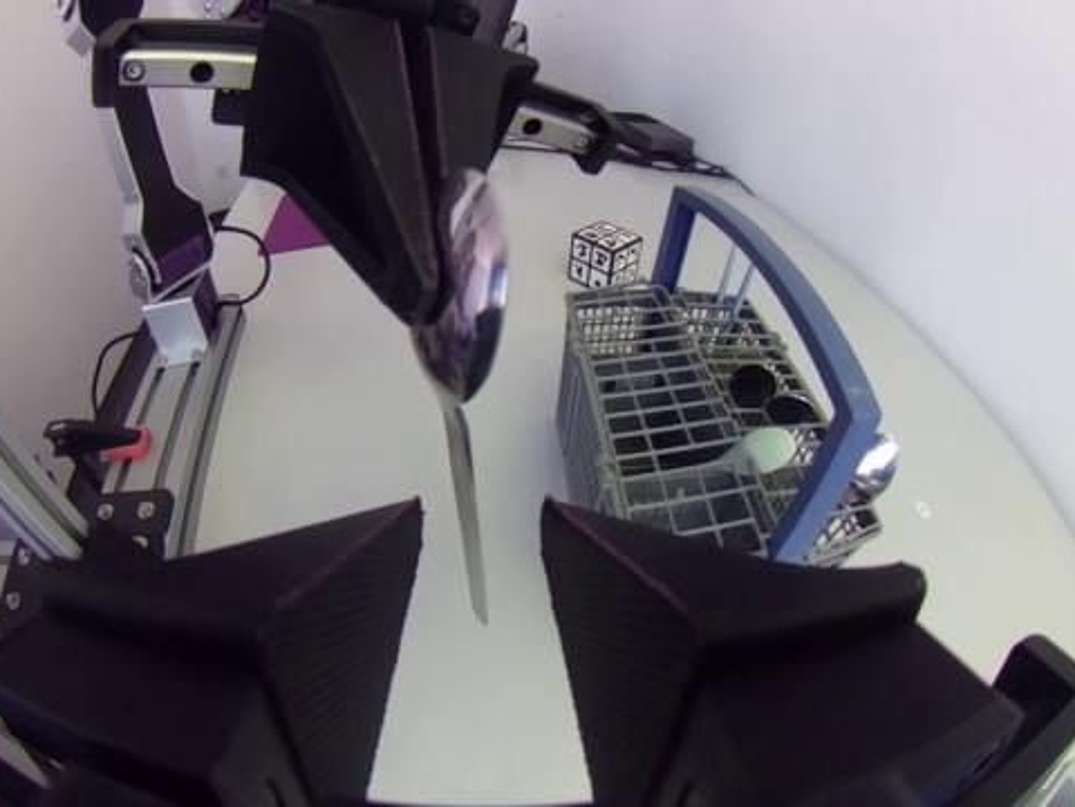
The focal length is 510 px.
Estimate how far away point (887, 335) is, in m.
0.53
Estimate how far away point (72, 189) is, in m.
1.30
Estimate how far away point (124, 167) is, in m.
0.32
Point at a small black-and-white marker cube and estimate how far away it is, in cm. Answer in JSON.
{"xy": [603, 247], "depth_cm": 53.9}
